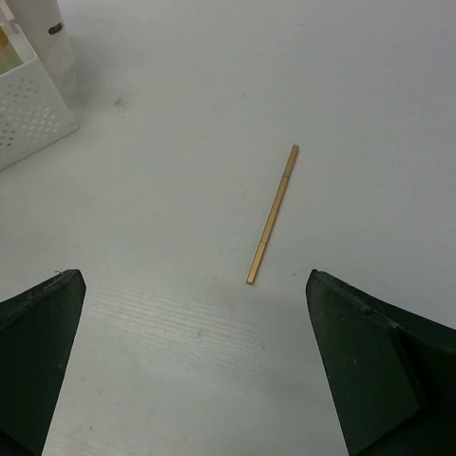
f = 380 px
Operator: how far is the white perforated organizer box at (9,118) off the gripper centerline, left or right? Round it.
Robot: 18 cm to the left.
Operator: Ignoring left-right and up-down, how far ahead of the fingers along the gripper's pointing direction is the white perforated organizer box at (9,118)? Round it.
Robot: 23 cm.
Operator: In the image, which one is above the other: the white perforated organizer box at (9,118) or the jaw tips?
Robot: The white perforated organizer box at (9,118).
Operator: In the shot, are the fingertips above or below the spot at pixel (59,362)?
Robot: Above.
